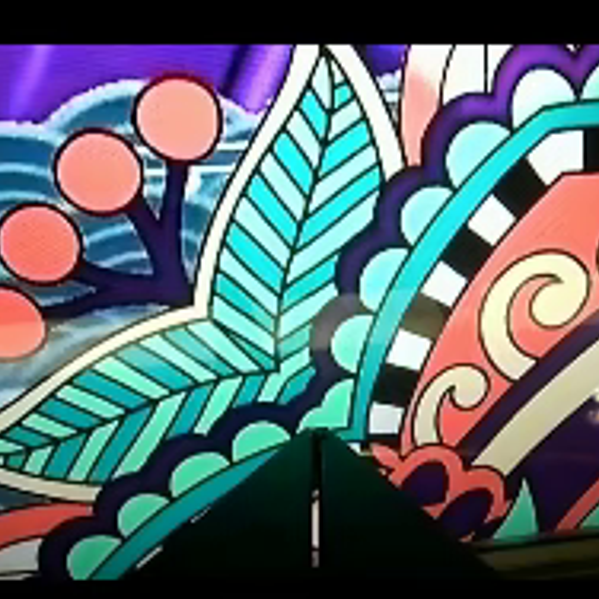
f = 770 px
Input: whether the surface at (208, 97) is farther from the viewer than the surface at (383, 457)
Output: No
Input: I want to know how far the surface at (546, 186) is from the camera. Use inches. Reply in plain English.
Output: Around 11.9 inches.
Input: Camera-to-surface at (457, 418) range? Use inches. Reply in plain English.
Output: The depth is 13.2 inches.
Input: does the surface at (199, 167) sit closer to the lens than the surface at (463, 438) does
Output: Yes
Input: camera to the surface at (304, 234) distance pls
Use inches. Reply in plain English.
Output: The surface at (304, 234) sits about 11.7 inches away.
